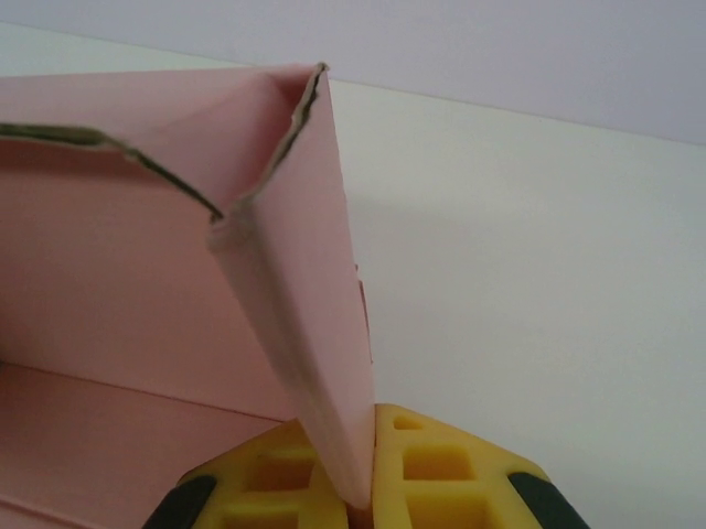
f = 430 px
Give me the range from the camera to the point at (607, 293).
[1] 0.210 m [2] 0.321 m
Answer: 2
Let me know the depth of the point at (423, 478).
[1] 0.012 m [2] 0.072 m [3] 0.022 m [4] 0.040 m
Answer: 2
Can you tell me which is farther away, the point at (404, 464) or the point at (153, 58)?
[1] the point at (404, 464) [2] the point at (153, 58)
Answer: 2
which is nearer, the point at (638, 457) or the point at (382, 147)
[1] the point at (638, 457) [2] the point at (382, 147)
Answer: 1
